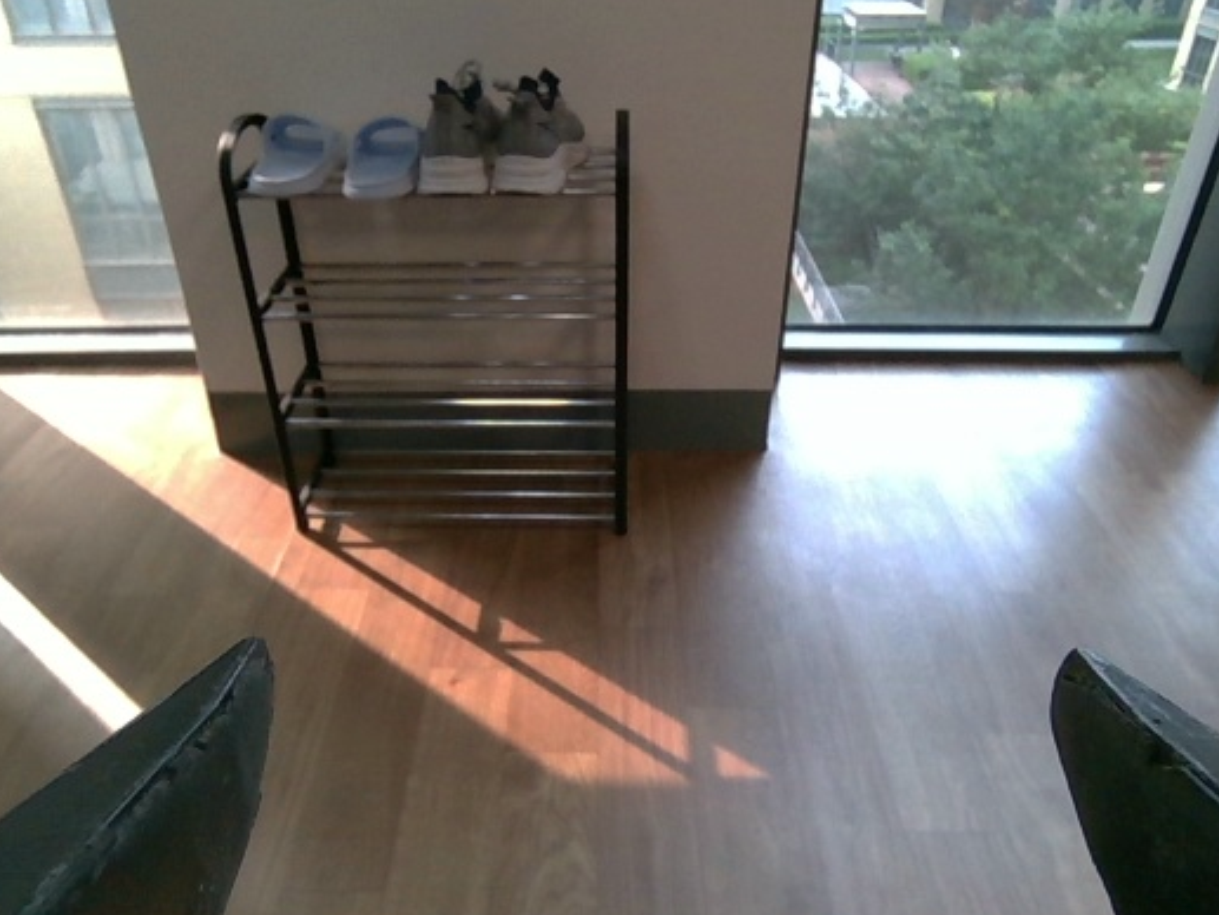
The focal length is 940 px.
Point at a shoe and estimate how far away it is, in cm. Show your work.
Pixel: (543, 133)
Opposite edges: (541, 74), (541, 192)
Span in the image = 192 - 74 = 118 px
Actual span ≈ 14.6 cm
Depth = focal length * actual span / span in the image = 940 * 14.6 / 118 = 116.3 cm
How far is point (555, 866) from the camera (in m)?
0.900
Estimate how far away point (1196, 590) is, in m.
1.235
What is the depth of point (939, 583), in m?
1.245
